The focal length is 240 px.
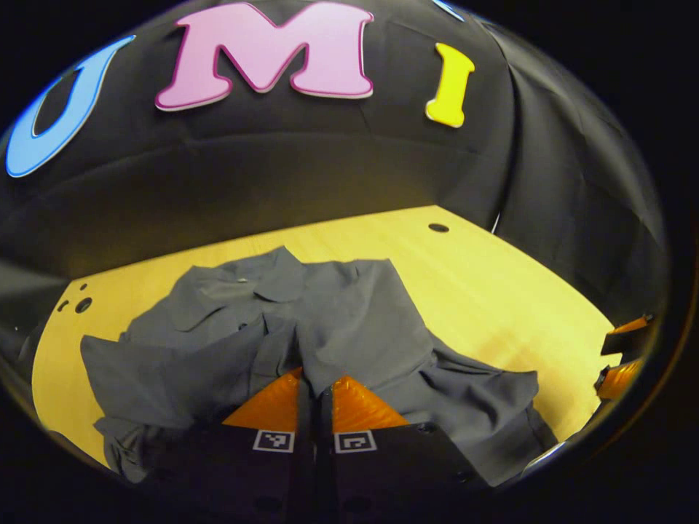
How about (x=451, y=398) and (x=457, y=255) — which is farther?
(x=457, y=255)

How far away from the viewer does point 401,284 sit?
315mm

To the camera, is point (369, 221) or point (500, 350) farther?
point (369, 221)

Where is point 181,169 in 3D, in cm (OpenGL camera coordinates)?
(-26.7, 17.9, -28.0)

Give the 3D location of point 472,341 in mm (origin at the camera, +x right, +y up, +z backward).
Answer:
(160, -111, -251)

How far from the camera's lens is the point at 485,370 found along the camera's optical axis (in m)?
0.19

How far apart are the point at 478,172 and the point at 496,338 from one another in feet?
1.85

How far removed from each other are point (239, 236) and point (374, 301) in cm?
32.5

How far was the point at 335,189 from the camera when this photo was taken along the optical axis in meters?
0.46

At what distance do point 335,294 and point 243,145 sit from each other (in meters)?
0.31

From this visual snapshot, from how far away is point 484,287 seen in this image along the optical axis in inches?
13.67

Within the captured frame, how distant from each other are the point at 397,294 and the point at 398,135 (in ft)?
1.21

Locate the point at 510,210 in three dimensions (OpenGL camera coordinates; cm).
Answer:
(54.3, 19.2, -62.3)

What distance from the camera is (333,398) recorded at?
0.320 ft

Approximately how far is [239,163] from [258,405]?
1.277 feet

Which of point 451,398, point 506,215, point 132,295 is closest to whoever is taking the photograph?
point 451,398

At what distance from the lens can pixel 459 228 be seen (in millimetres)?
535

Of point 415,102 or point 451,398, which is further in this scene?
point 415,102

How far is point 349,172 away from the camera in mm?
440

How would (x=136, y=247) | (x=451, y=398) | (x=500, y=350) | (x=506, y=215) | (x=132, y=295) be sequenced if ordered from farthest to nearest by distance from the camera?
(x=506, y=215) > (x=136, y=247) > (x=132, y=295) > (x=500, y=350) > (x=451, y=398)

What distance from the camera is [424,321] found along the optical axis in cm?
28.3

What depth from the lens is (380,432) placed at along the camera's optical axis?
6.4 cm

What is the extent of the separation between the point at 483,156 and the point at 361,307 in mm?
636
